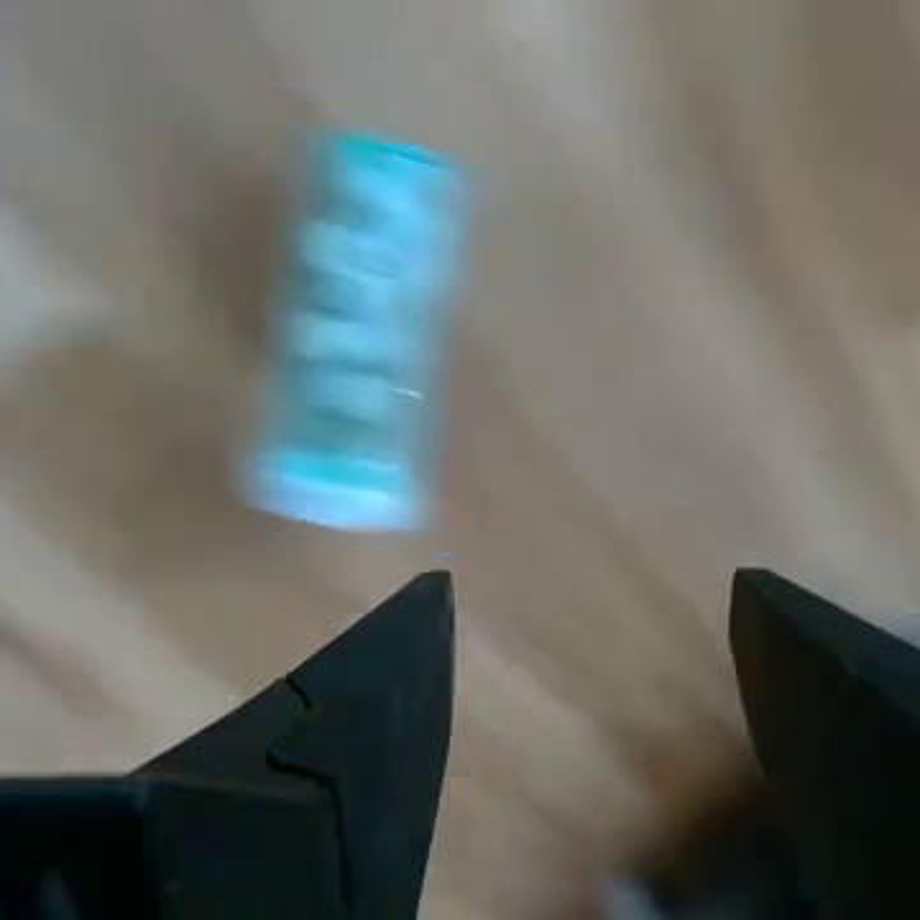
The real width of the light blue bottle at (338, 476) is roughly 1.2 inches.
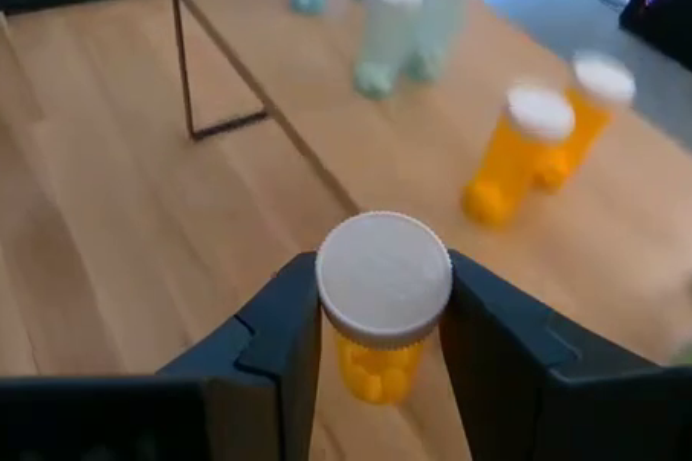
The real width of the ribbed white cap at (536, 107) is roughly 1.0 inches.
